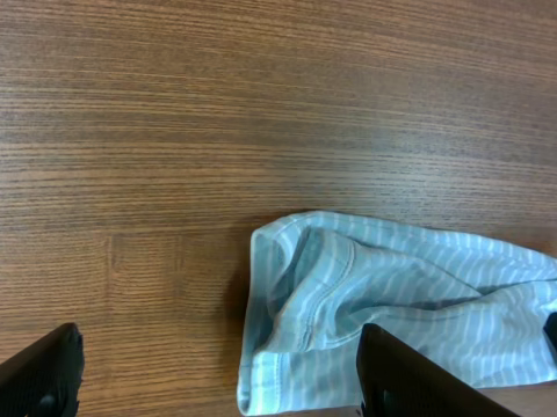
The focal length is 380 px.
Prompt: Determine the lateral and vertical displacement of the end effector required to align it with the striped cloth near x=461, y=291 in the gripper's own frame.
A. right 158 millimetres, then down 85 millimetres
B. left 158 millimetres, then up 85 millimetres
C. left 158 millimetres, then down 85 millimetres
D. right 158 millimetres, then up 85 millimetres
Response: A

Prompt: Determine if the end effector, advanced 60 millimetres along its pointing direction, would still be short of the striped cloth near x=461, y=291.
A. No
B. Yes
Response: B

